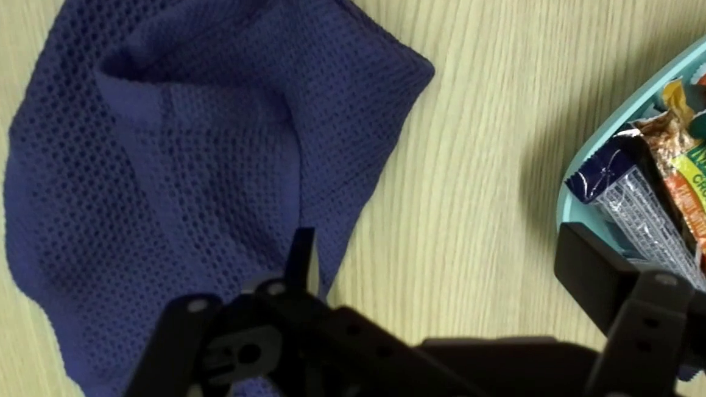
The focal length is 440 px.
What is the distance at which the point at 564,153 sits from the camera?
262mm

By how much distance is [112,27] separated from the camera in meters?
0.213

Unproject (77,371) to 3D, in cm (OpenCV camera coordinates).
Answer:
(-16.8, 10.6, 27.3)

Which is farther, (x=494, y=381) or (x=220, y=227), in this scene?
(x=220, y=227)

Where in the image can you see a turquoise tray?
[579,213]

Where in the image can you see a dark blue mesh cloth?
[215,161]

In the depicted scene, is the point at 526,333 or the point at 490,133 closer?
the point at 490,133

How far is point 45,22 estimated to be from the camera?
22.4 cm

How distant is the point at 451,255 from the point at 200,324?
0.201 metres

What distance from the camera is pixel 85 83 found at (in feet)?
0.710

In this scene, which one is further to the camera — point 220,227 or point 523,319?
point 523,319

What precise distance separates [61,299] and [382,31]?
0.772 feet

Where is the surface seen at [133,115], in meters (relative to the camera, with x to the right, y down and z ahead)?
(-0.095, -0.036, 0.193)

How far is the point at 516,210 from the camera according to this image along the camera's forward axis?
270 mm

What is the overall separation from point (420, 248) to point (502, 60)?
11.8 cm

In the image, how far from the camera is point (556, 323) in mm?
295

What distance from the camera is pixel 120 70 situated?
21.3cm

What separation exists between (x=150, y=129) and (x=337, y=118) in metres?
0.084

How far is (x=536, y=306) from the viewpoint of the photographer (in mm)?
290
